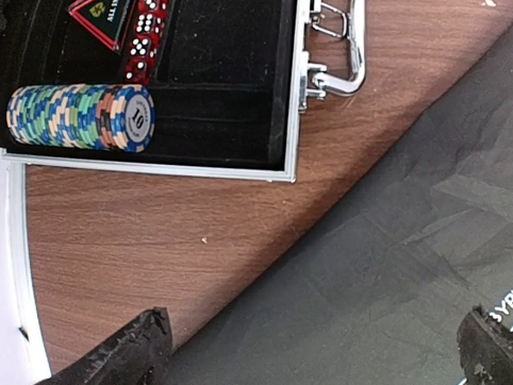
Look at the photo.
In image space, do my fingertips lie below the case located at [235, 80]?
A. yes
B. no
A
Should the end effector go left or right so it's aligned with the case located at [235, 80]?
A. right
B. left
B
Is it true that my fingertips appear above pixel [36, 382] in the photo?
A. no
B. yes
B
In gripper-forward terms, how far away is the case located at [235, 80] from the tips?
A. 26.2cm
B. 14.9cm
B
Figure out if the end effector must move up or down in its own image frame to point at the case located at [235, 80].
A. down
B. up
B
